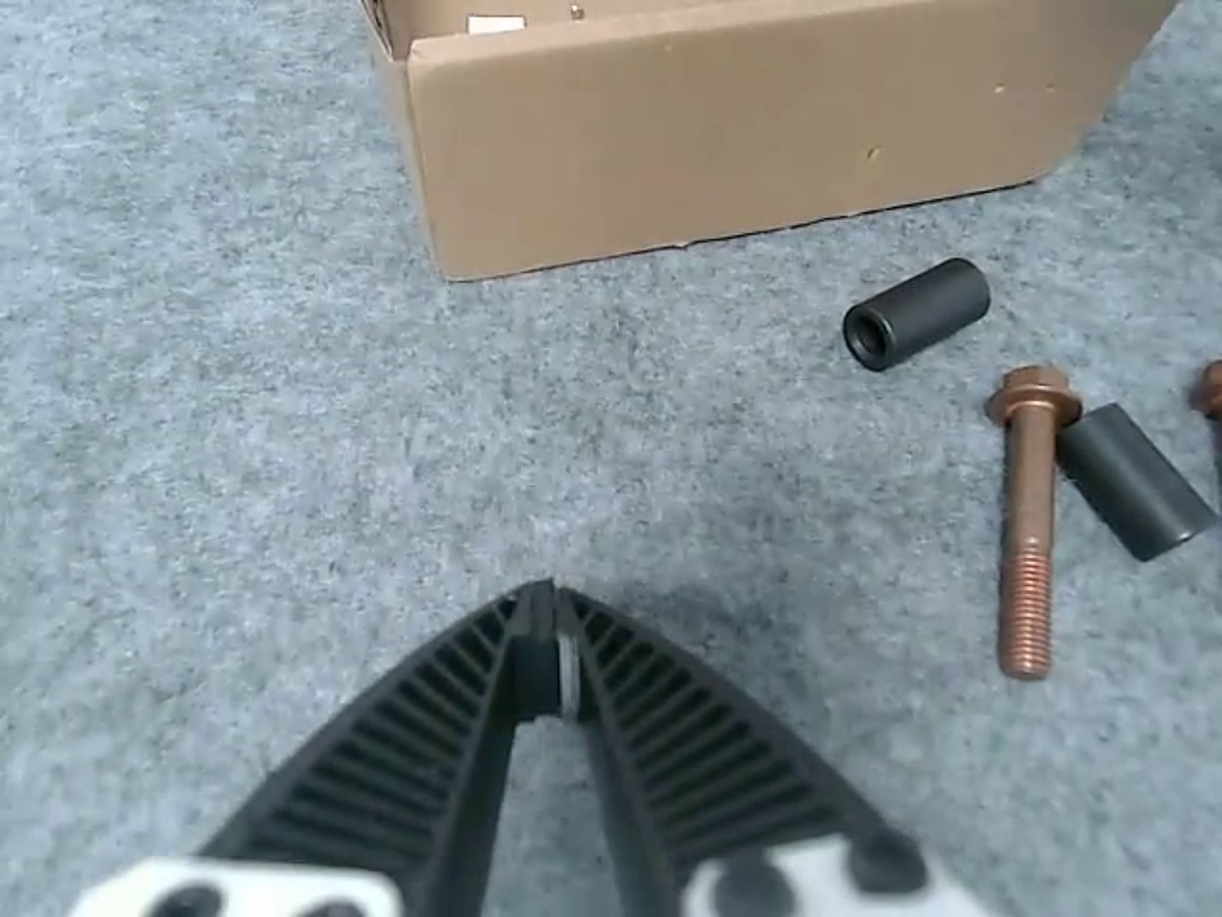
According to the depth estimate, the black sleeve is 20.1 centimetres from the camera.
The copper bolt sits 18.3 centimetres from the camera.
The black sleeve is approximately 1.6 centimetres in width.
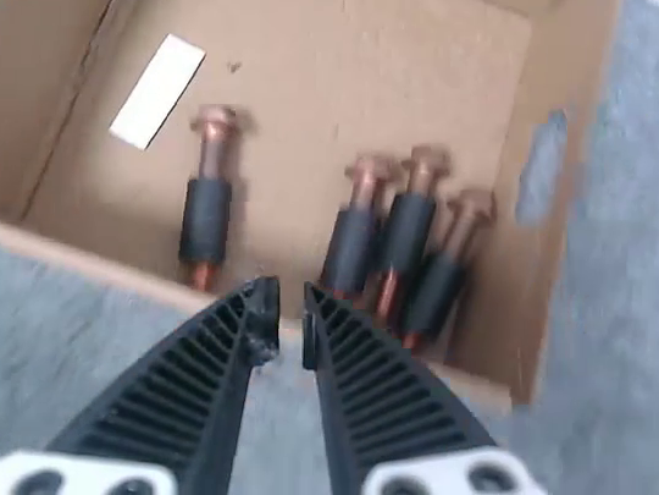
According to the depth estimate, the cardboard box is 21.3 centimetres from the camera.
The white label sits 24.0 centimetres from the camera.
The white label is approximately 1.9 centimetres in width.
